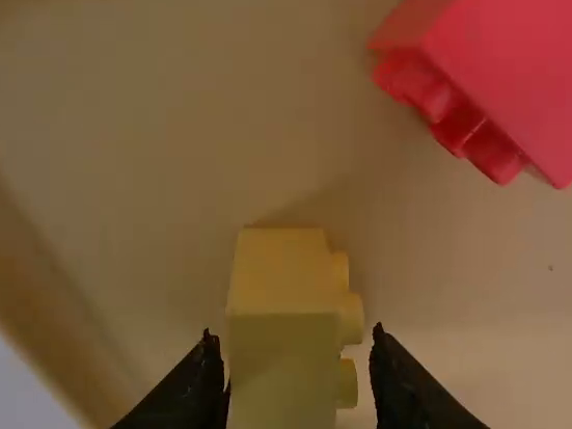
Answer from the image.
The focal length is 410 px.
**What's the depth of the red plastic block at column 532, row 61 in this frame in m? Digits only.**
0.05

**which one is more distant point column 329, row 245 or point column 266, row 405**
point column 329, row 245

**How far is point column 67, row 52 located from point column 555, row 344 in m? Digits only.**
0.15

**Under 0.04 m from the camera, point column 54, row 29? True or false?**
False

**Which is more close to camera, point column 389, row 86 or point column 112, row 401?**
point column 389, row 86

